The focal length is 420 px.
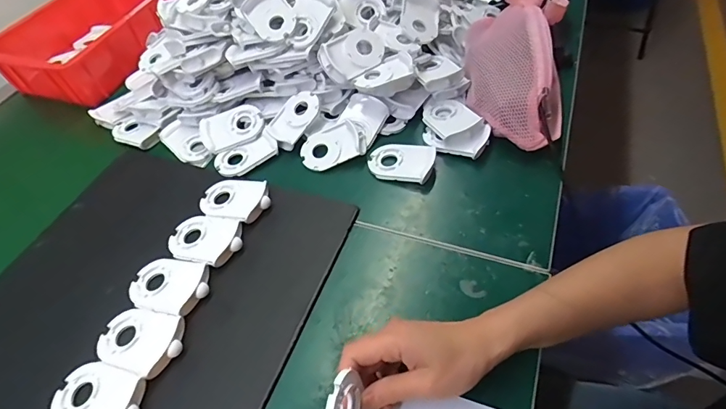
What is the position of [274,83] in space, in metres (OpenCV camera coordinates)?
(-0.127, -0.176, 0.602)

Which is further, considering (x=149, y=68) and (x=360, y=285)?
(x=149, y=68)

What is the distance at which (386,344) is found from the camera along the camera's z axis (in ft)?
1.070

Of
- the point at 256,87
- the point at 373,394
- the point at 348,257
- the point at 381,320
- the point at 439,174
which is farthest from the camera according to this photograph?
the point at 256,87

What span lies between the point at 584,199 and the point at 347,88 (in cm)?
83.2

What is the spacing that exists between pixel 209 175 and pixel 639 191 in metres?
1.020

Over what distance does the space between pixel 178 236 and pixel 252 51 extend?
0.878 ft

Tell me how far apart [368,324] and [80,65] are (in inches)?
23.42

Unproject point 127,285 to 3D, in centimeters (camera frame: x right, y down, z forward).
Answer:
(-25.4, 8.7, 46.1)

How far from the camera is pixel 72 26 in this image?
31.68 inches

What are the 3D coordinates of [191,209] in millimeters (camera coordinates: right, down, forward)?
(-207, 5, 511)

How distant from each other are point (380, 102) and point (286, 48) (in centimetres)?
14.9

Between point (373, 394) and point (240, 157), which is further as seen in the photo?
point (240, 157)

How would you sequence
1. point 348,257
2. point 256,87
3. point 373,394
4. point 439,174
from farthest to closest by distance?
1. point 256,87
2. point 439,174
3. point 348,257
4. point 373,394

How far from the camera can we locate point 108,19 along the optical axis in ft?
2.756

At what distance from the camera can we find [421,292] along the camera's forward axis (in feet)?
1.392

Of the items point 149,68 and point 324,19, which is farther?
point 149,68

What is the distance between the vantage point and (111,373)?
1.304 ft

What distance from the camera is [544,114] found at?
1.620ft

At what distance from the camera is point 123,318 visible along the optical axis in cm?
43.5

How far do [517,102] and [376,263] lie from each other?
25.8 centimetres

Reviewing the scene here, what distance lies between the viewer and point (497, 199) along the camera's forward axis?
48.3 centimetres

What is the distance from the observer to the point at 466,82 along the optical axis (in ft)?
1.861
